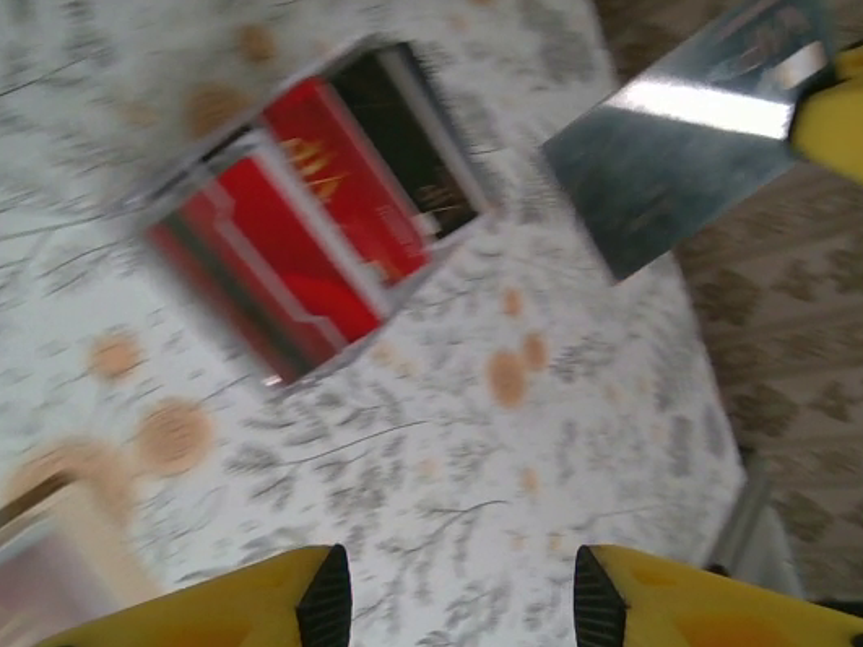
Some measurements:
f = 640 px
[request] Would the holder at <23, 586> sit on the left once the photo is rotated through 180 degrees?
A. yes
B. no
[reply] B.
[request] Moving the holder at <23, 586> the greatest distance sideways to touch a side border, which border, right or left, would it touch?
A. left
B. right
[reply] B.
